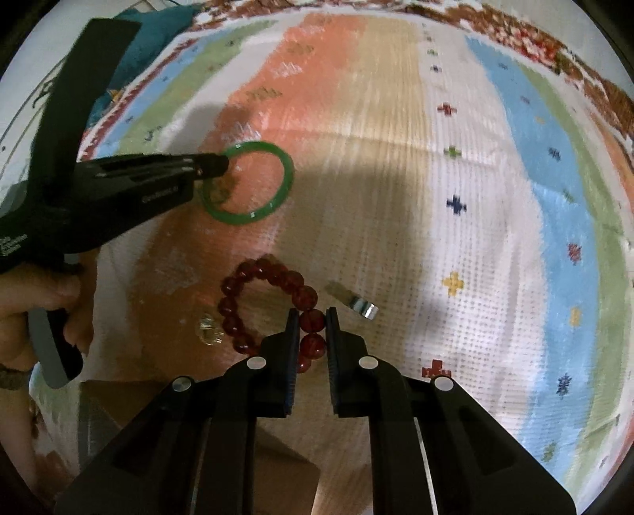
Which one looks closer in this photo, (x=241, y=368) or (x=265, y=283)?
(x=241, y=368)

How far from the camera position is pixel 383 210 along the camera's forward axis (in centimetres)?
15.9

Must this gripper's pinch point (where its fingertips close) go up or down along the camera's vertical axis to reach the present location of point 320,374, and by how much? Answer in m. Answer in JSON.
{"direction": "down", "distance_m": 0.030}

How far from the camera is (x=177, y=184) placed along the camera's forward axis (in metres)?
0.101

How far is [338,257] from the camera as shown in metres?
0.152

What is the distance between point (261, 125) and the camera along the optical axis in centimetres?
20.1

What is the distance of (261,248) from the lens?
16.1cm

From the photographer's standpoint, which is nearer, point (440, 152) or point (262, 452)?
point (262, 452)

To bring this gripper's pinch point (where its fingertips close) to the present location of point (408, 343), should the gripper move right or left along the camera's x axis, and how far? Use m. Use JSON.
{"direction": "right", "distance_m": 0.053}

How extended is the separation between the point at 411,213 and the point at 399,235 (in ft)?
0.063

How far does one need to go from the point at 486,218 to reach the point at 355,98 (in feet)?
0.540

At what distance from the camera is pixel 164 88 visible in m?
0.280

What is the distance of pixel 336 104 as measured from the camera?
20.0cm

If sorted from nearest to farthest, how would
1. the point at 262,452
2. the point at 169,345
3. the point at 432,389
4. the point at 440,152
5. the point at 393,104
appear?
1. the point at 432,389
2. the point at 262,452
3. the point at 169,345
4. the point at 440,152
5. the point at 393,104

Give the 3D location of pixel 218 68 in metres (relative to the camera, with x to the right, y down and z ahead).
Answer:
(-0.151, -0.295, 0.267)

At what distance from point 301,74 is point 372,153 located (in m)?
0.159

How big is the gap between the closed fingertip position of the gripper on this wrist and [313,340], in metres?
0.016

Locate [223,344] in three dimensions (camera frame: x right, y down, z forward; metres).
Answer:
(-0.060, 0.055, 0.142)

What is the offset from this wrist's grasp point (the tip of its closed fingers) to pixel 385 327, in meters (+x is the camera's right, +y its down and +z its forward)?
(0.040, 0.003, 0.006)

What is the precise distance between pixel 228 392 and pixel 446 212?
165mm

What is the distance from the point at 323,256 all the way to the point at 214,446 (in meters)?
0.125

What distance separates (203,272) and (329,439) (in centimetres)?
13.9

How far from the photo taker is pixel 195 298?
0.154m

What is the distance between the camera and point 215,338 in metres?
0.144

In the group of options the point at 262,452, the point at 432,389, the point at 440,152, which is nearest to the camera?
the point at 432,389

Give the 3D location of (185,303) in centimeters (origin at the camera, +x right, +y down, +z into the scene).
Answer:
(-9.3, 3.1, 15.4)

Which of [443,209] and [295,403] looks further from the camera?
[443,209]
